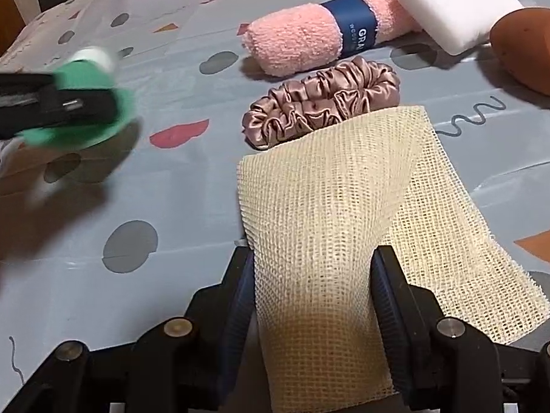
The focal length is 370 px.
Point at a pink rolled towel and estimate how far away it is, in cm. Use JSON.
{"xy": [315, 32], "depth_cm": 21.5}
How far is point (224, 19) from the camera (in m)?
0.337
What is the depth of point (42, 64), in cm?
41.0
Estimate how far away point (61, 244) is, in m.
0.161
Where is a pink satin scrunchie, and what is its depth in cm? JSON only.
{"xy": [321, 98], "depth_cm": 19.2}
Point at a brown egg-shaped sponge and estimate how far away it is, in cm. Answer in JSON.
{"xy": [545, 52], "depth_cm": 15.7}
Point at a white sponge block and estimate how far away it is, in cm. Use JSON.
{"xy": [461, 3], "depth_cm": 20.0}
